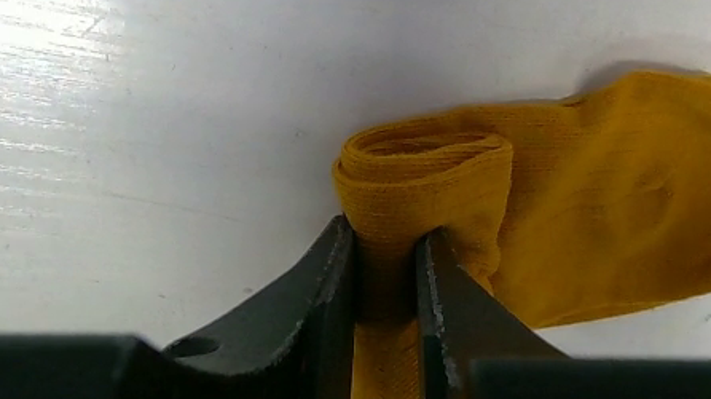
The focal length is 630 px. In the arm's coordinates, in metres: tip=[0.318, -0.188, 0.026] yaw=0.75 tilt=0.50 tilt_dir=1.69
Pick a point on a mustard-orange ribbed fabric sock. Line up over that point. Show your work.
Mustard-orange ribbed fabric sock: pixel (649, 190)
Spot straight below the gripper: (390, 233)
Offset right in the picture ~ 0.084 m
Offset up in the picture ~ -0.010 m (measured in the arm's xy plane; from this camera angle, the point appears above the landing spot)
Picture right, in the arm's axes = (cos(yaw), sin(yaw)) = (cos(0.75), sin(0.75)) = (0.732, 0.682)
Picture up, in the arm's axes = (-sin(yaw), cos(yaw)) = (-0.682, 0.732)
Move = offset right * picture right + offset up * picture up = 0.084 * (0.732, 0.682) + (-0.010) * (-0.682, 0.732) = (0.068, 0.050) m
Target = tip + move = (0.318, -0.188) + (0.068, 0.050) = (0.386, -0.138) m
Distance to move = sqrt(0.068**2 + 0.050**2) = 0.084 m
Lined up before moving (within 0.02 m)? 0.084 >= 0.02, so no
